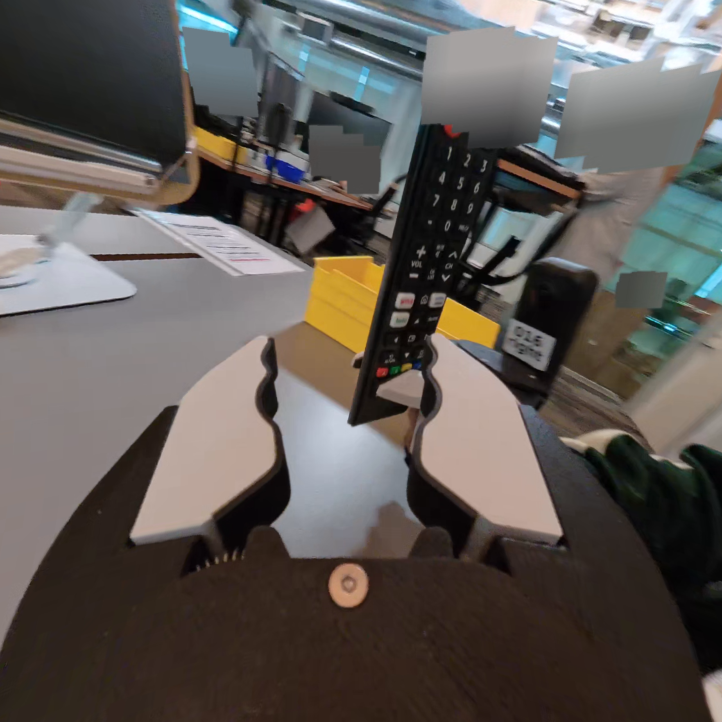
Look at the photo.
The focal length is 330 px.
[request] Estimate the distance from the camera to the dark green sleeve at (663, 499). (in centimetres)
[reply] approx. 30 cm
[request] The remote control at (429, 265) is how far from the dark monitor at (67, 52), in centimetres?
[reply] approx. 34 cm
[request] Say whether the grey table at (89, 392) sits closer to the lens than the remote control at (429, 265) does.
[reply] nope
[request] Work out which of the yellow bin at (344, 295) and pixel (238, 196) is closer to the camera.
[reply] the yellow bin at (344, 295)
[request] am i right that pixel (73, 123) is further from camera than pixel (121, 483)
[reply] yep
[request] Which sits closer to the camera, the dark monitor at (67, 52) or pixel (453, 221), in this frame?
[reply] pixel (453, 221)
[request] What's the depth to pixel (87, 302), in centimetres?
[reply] approx. 35 cm
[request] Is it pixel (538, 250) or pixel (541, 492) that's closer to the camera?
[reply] pixel (541, 492)
